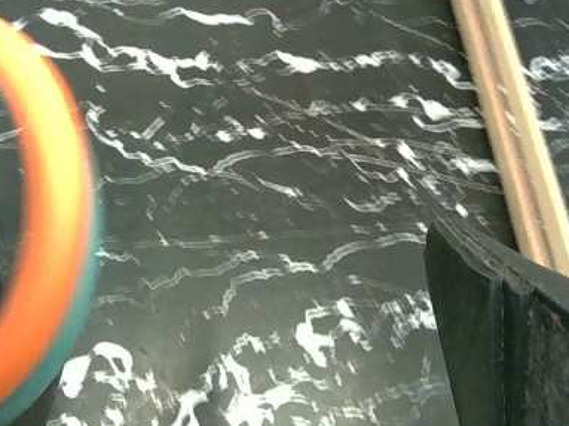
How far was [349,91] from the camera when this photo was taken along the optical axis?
1.366 ft

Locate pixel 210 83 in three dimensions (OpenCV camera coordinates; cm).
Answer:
(-4.9, -8.6, 38.3)

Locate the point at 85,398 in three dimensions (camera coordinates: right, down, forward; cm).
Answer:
(-9.9, 9.2, 30.0)

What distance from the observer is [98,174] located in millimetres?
341

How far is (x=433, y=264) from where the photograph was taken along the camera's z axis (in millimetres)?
147

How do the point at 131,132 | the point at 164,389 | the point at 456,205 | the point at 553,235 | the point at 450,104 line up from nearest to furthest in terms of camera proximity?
the point at 164,389, the point at 131,132, the point at 553,235, the point at 456,205, the point at 450,104

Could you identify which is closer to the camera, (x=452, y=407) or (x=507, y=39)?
(x=452, y=407)

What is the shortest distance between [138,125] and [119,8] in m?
0.09

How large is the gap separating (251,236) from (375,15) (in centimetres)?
21.4

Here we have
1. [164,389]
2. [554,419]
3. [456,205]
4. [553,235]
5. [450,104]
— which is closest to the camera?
[554,419]

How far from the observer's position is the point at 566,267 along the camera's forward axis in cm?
37.1

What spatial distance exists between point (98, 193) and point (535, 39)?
0.39 metres

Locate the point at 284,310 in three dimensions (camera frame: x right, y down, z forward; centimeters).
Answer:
(0.0, 5.6, 34.6)

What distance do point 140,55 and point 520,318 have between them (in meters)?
0.33

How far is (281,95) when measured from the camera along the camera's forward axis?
1.302ft

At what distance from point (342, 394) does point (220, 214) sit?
12.5 cm

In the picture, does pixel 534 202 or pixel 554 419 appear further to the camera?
pixel 534 202

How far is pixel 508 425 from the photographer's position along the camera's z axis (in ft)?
0.34

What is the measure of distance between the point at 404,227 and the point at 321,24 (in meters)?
0.17

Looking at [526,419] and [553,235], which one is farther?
[553,235]

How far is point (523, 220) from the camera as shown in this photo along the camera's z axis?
1.322ft

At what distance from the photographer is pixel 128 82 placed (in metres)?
0.37

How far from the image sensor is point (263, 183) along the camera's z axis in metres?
0.37
